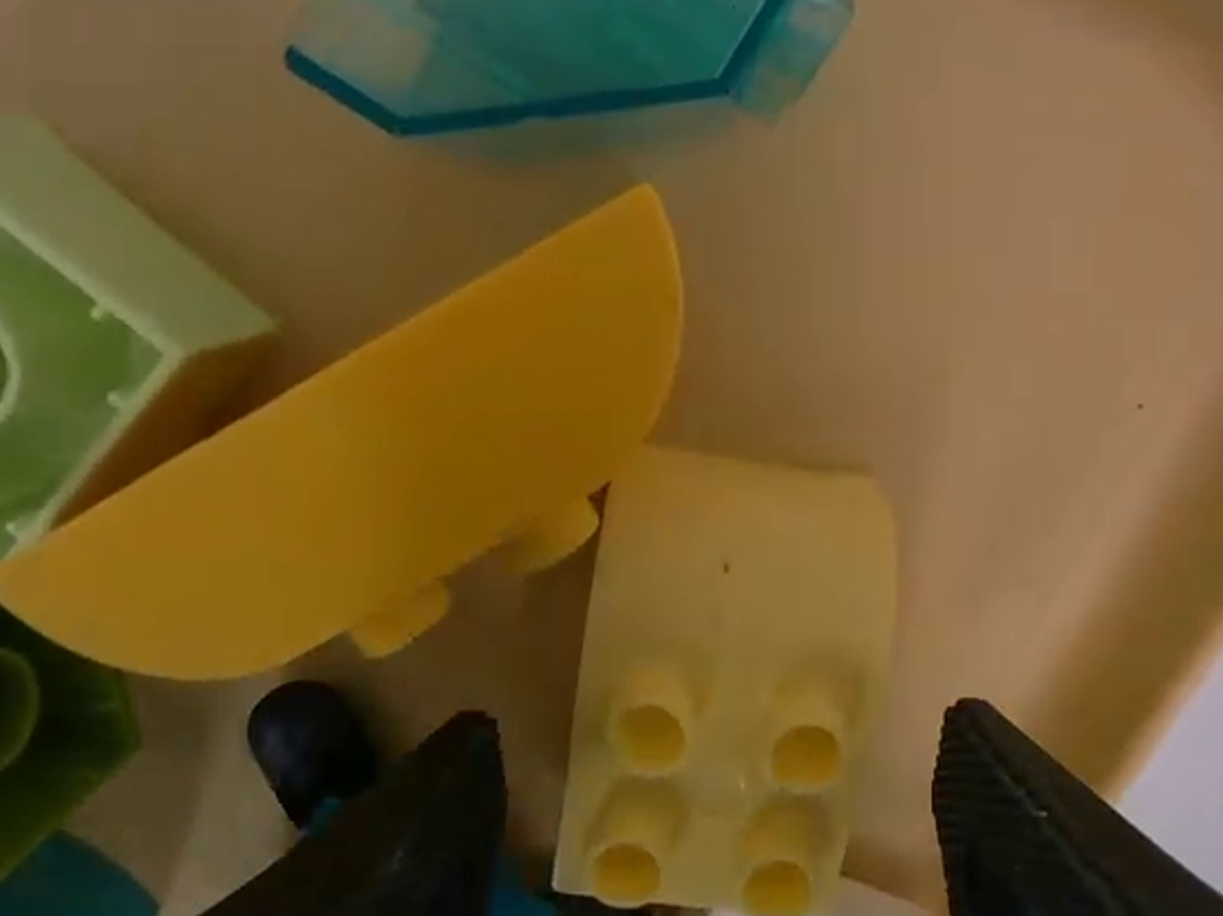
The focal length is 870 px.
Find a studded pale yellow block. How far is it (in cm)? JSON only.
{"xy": [742, 568], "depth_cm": 9.4}
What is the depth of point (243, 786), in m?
0.12
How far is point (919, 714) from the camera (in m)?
0.11
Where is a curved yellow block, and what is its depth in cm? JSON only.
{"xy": [416, 433], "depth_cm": 7.2}
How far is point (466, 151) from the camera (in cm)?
9.6
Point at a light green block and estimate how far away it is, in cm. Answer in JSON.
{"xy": [182, 288], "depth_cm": 8.6}
